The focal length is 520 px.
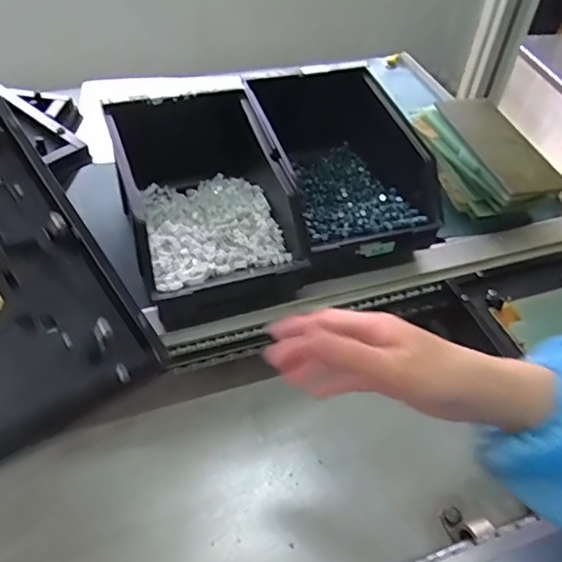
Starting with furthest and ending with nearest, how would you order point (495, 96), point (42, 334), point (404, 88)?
point (404, 88)
point (495, 96)
point (42, 334)

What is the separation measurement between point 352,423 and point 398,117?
0.336m

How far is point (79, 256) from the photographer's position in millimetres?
351

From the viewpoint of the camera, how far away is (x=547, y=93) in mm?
1290

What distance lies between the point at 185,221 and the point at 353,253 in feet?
0.568

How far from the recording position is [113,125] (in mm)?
510

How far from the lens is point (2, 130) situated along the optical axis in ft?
1.187

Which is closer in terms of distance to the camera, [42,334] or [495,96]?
[42,334]

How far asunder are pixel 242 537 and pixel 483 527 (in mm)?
215

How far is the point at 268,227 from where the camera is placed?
531mm

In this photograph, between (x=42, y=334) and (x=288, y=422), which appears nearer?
(x=42, y=334)

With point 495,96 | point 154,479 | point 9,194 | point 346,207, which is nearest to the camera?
point 9,194

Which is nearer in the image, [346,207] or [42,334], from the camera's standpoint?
[42,334]

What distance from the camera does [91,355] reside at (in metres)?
0.316

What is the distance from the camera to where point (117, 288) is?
1.171ft

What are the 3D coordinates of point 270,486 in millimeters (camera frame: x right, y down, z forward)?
(-10, 203, 517)

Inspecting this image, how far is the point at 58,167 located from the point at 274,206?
214 millimetres

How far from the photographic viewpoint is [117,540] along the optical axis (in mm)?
475

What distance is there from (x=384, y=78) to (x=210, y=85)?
0.313 metres

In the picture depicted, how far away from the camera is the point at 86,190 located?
59.4 cm

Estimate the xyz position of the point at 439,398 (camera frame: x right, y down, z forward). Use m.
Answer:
(0.102, 0.075, 0.336)

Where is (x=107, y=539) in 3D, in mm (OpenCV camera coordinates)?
(-157, 234, 473)

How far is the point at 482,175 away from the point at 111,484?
0.510 meters
